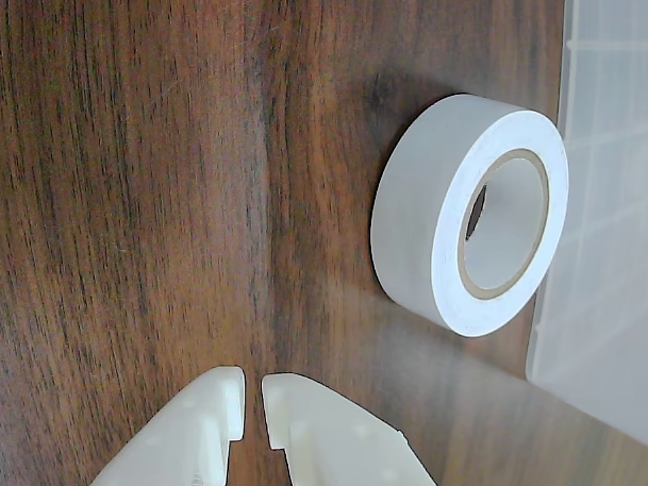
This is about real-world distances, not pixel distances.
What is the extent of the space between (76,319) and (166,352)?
0.127ft

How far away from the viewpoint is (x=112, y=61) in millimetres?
93

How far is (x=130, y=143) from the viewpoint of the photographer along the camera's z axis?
10.1cm

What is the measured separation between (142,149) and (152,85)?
0.025m

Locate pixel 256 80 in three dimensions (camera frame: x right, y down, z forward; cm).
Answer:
(-3.1, -7.4, 11.8)

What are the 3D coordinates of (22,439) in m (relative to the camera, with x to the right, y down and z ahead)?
(-0.125, 0.082, 0.103)

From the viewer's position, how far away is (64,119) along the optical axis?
0.090 metres

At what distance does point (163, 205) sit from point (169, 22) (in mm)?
71

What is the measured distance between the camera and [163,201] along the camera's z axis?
0.111 m

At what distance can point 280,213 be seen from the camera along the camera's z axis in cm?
13.6

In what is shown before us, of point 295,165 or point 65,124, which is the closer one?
point 65,124

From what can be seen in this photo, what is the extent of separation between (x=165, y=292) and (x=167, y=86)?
87 millimetres

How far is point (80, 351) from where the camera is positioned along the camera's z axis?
10.8 centimetres

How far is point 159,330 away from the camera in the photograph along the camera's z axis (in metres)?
0.121

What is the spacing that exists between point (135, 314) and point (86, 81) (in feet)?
0.305

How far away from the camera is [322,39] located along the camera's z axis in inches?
4.99

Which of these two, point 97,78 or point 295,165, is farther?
point 295,165

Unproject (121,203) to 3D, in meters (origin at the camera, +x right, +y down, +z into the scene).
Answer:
(-0.081, -0.016, 0.104)

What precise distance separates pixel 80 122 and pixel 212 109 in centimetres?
4.7

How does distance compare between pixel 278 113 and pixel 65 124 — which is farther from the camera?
pixel 278 113

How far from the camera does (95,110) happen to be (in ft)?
0.308
